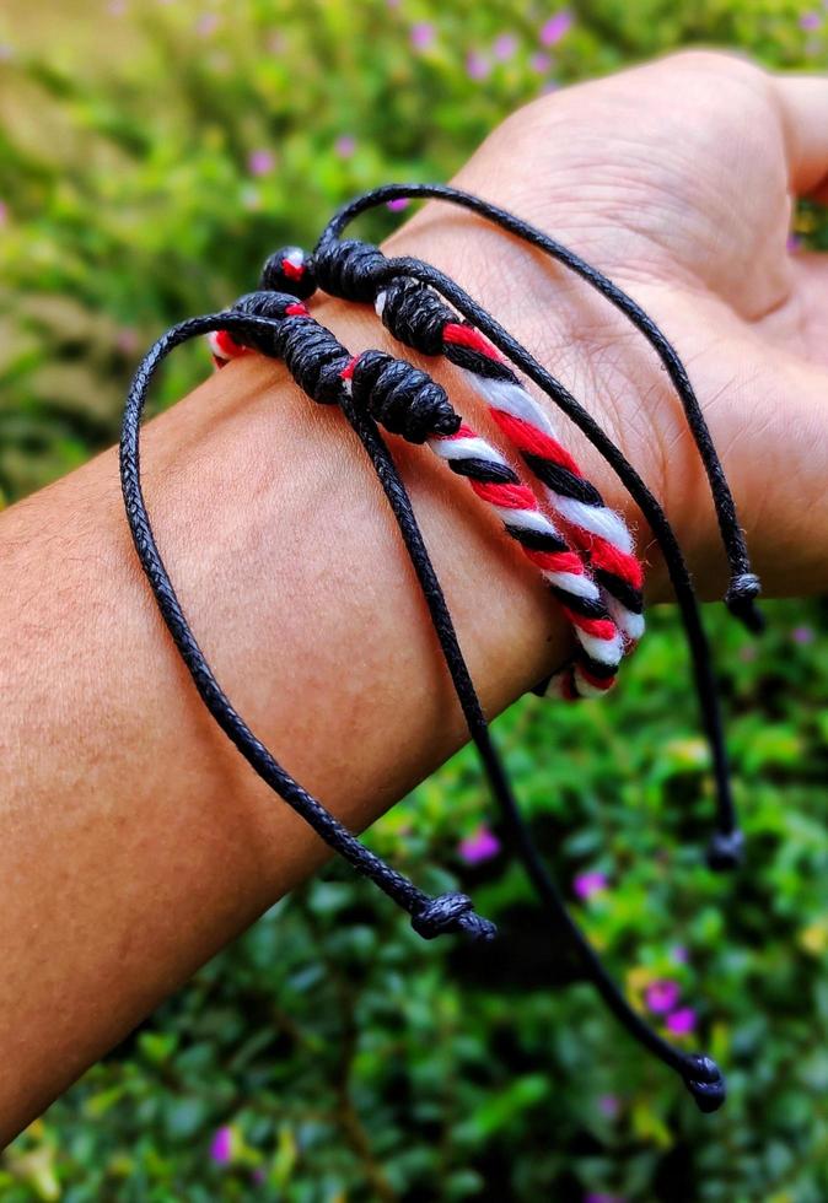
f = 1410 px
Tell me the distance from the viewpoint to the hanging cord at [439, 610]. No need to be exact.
17cm
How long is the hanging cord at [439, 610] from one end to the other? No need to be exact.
12cm
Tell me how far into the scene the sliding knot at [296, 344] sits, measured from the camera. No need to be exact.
18cm
